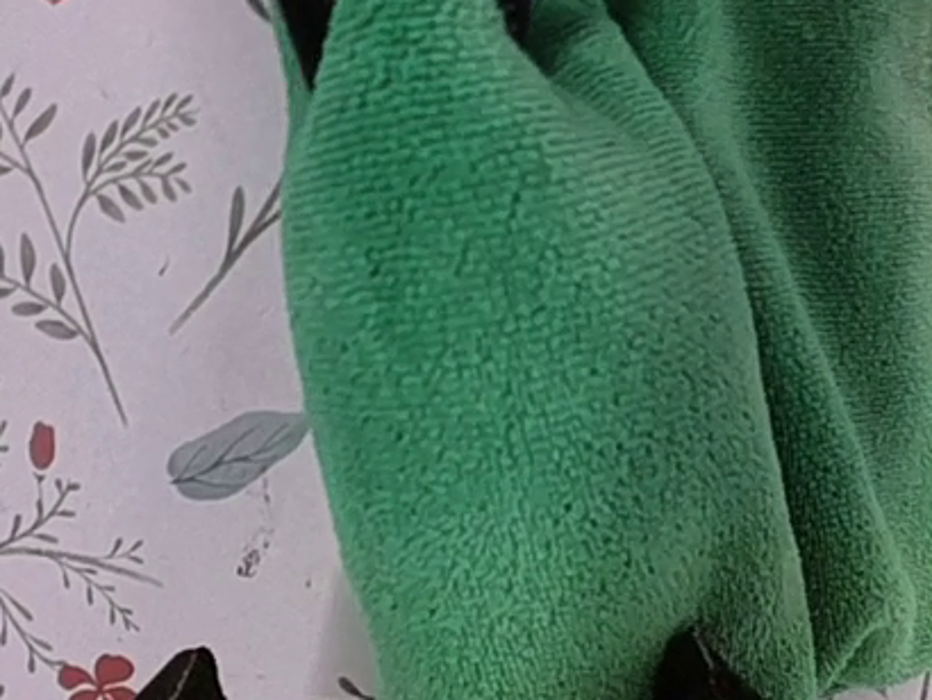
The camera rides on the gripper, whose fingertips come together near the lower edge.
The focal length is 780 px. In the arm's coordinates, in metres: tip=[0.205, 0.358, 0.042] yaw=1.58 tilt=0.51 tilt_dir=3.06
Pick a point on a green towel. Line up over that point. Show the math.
Green towel: at (642, 289)
Where the gripper would land: (440, 686)
Offset right in the picture ≈ 0.020 m
Offset up in the picture ≈ 0.051 m
Picture right, in the arm's axes = (cos(yaw), sin(yaw)) = (cos(1.58), sin(1.58)) = (-0.009, 1.000)
Picture up, in the arm's axes = (-sin(yaw), cos(yaw)) = (-1.000, -0.009)
Move = offset right × picture right + offset up × picture up = 0.020 × (-0.009, 1.000) + 0.051 × (-1.000, -0.009) = (-0.051, 0.020) m
Target = tip + move = (0.205, 0.358) + (-0.051, 0.020) = (0.154, 0.378) m
Distance to move = √((-0.051)² + 0.020²) = 0.055 m
Lined up already (within 0.02 m)? 0.055 ≥ 0.02, so no
